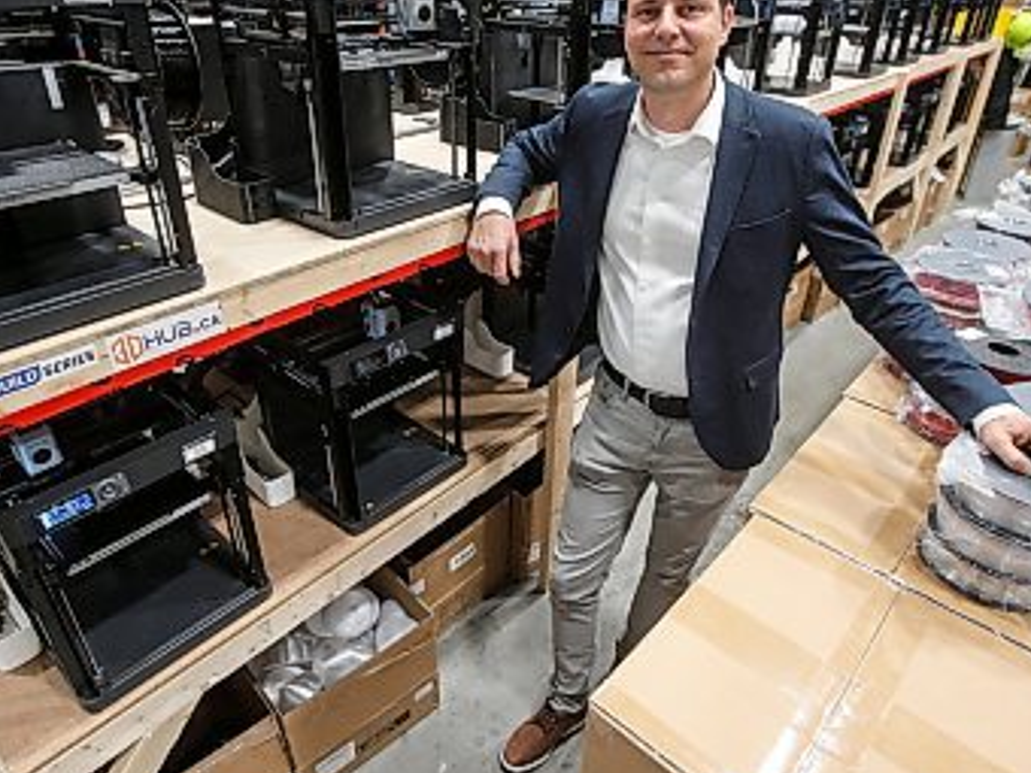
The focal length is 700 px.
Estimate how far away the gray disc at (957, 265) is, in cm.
170.5
